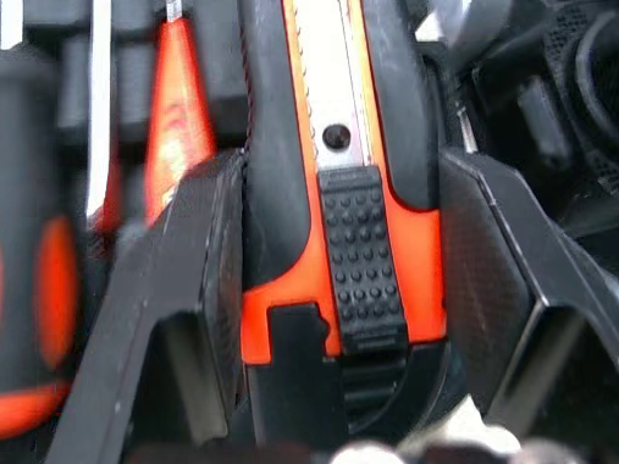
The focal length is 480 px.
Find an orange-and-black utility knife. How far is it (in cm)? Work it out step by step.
Location: (343, 319)
Edges: (246, 175), (435, 171)
Size in pixels = sqrt((435 - 246)**2 + (175 - 171)**2) = 189 px
Physical size ~ 3.6 cm
Distance = focal length * physical size / size in pixels = 480 * 3.6 / 189 = 9.1 cm
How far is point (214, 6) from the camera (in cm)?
11.7
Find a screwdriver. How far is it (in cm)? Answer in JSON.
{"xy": [181, 139], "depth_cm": 10.9}
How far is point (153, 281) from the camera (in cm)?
6.3
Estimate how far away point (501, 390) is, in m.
0.07
